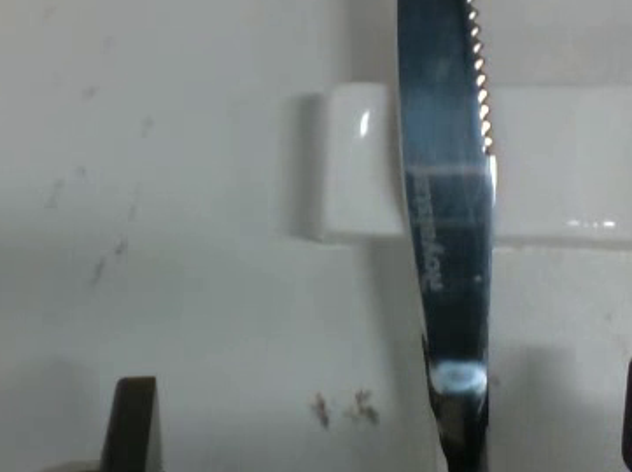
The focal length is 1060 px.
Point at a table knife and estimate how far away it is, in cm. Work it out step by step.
Pixel: (449, 208)
Opposite edges: (408, 214), (492, 208)
Apparent span = sqrt((492 - 408)**2 + (214 - 208)**2) = 84 px
Actual span ~ 1.6 cm
Depth = focal length * actual span / apparent span = 1060 * 1.6 / 84 = 20.2 cm
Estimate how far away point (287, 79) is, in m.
0.230
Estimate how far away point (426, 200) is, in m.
0.206
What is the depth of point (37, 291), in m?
0.235
